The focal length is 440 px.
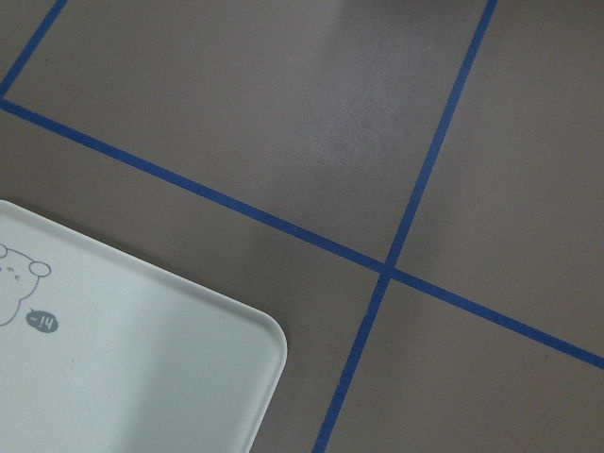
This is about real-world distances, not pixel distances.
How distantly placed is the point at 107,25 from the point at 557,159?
0.47m

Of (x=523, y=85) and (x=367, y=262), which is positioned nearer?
(x=367, y=262)

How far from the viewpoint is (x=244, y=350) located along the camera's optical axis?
1.235ft

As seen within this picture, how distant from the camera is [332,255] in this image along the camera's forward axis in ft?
1.32

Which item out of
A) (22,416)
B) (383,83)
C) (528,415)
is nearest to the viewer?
(22,416)

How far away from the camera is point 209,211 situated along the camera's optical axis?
40.3cm

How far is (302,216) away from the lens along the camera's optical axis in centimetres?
40.7

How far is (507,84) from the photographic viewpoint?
45.0cm

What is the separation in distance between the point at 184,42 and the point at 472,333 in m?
0.39

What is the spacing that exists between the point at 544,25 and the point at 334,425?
46.2 centimetres

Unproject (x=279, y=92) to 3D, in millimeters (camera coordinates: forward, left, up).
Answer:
(432, 22, 132)

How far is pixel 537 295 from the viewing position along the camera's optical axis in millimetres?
406

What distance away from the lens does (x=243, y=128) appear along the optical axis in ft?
1.38

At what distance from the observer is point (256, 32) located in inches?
17.46

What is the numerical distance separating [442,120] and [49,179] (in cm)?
37.9

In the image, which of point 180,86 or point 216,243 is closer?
point 216,243

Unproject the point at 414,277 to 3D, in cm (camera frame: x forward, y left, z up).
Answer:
(40.3, -10.4, -4.9)

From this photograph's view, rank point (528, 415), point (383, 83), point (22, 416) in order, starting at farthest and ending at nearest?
point (383, 83) > point (528, 415) > point (22, 416)

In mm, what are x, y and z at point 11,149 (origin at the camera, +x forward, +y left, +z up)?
(402, 269, 70)

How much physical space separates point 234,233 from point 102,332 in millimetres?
140

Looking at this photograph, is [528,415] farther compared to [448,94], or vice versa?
[448,94]

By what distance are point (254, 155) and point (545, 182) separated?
0.29 m

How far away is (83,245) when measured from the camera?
0.39m
